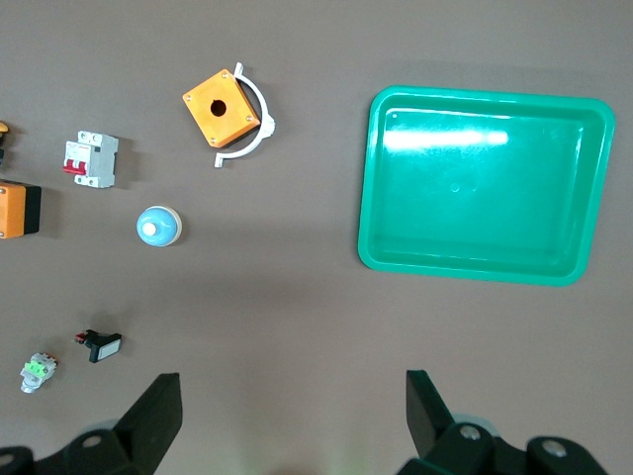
Hey, how wide's the green tray?
(1) 32.6 cm
(2) 16.5 cm
1
I want to know how far the green tray is from the camera.
(1) 56.1 cm
(2) 113.1 cm
1
